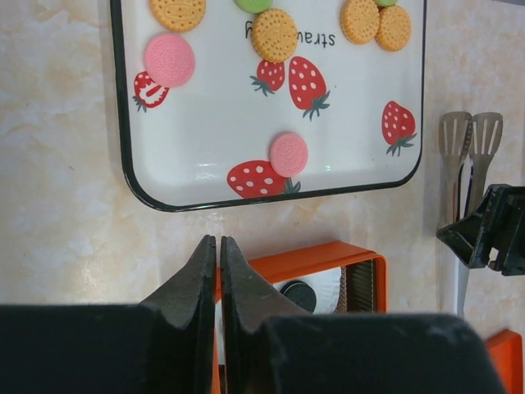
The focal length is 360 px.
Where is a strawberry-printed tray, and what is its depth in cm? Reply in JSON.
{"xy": [339, 96], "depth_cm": 38.6}
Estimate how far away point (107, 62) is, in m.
0.29
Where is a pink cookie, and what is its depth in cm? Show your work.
Pixel: (170, 57)
Edge pixels: (169, 33), (169, 87)
Size in pixels = 87 - 33 = 54 px
Real size: about 4.6 cm
Distance = focal length * real size / size in pixels = 360 * 4.6 / 54 = 30.7 cm
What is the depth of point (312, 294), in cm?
38.4
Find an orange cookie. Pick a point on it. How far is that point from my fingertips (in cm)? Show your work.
Where the fingertips would meet: at (218, 243), depth: about 14.9 cm
Orange cookie: at (180, 16), depth: about 30.4 cm
Ahead = object depth - fingertip depth = 30.4 - 14.9 = 15.5 cm
Right of the fingertips: about -3.3 cm
Down from the fingertips: about -17.5 cm
Distance = sqrt(ahead^2 + right^2 + down^2) = sqrt(15.5^2 + (-3.3)^2 + (-17.5)^2) = 23.6 cm
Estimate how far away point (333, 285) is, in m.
0.40
